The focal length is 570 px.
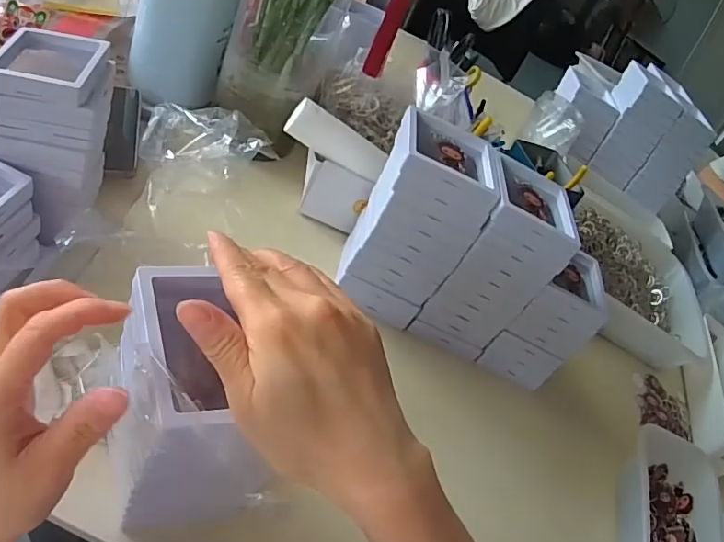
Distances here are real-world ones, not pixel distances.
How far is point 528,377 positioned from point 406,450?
16.18 inches

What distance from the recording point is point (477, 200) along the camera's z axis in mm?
478

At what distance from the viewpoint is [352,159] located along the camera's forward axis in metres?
0.613

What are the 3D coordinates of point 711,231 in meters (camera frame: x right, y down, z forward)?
(0.746, -0.082, 1.018)

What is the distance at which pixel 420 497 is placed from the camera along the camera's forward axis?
237 millimetres

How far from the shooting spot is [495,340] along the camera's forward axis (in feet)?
1.960

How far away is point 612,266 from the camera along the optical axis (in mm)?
800

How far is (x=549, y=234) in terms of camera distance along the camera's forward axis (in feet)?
1.572

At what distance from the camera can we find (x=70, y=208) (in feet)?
1.459

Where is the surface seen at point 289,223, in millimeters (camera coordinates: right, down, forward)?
(-82, -54, 643)

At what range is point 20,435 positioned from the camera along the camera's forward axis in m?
0.205

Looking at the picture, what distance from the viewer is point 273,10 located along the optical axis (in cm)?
58.0

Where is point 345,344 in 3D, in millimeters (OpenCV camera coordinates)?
(-7, 32, 250)
